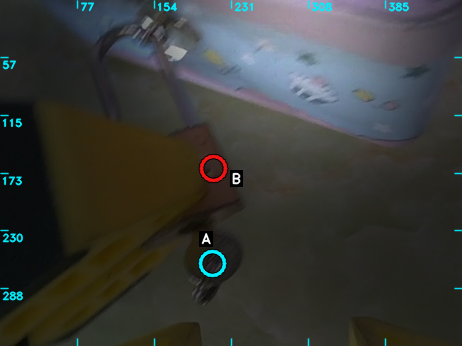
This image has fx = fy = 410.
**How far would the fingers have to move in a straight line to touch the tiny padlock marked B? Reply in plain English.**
The gap between the jaw tips and the tiny padlock marked B is about 2 inches.

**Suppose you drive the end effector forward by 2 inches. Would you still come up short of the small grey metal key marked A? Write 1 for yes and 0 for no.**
0

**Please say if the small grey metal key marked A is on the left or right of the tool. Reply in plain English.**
To line up with the small grey metal key marked A, the gripper must shift left.

